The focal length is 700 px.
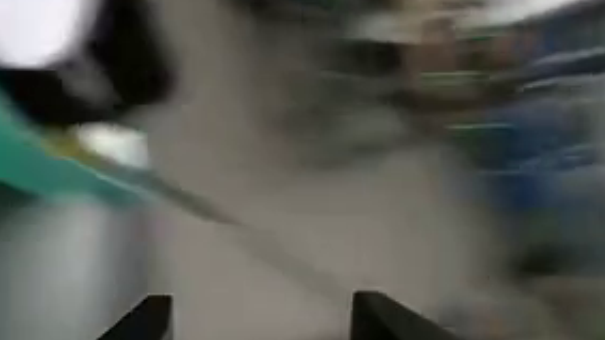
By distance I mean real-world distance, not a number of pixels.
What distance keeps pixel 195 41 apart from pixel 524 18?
1920mm

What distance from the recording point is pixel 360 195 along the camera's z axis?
3.562 metres

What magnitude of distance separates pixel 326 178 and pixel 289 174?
1.165 ft

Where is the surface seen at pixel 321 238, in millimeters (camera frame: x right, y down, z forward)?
(70, 290, 2967)

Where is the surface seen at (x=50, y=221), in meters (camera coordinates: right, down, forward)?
(-0.185, 0.037, 0.493)

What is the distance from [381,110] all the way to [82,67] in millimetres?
3334

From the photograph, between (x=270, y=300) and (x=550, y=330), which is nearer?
(x=270, y=300)

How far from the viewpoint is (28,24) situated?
18.1cm

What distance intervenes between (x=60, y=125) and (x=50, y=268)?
0.278 meters

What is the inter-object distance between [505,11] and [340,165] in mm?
1190

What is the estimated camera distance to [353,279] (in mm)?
3102

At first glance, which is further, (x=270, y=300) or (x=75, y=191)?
(x=270, y=300)

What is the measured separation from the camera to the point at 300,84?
341.8cm

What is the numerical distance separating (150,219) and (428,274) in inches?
129.23

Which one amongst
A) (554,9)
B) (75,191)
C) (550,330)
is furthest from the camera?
(554,9)

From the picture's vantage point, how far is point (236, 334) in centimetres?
213.5

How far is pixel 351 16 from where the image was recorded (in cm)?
350.9

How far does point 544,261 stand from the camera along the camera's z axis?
376.0 centimetres

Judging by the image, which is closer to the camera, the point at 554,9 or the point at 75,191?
the point at 75,191

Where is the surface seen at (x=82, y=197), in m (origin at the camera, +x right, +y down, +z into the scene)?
(-0.167, 0.021, 0.511)

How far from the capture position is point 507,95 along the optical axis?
12.311ft

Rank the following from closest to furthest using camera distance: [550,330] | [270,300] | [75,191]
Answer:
[75,191] → [270,300] → [550,330]

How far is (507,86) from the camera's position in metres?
3.749
